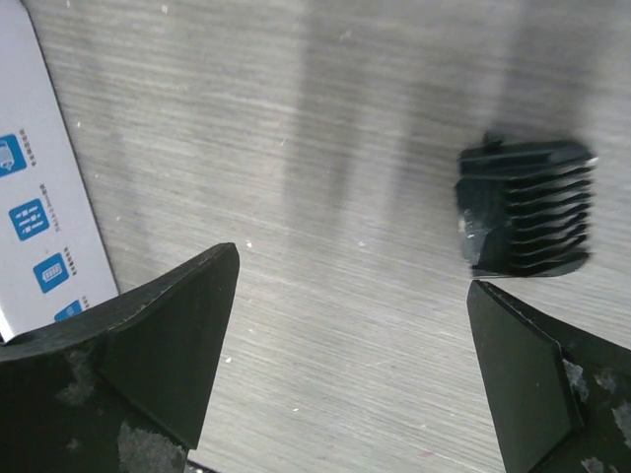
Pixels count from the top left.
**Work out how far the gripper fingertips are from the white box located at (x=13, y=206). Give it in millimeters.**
approx 152 millimeters

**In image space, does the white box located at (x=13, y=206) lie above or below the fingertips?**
above

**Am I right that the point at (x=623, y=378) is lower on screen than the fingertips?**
yes

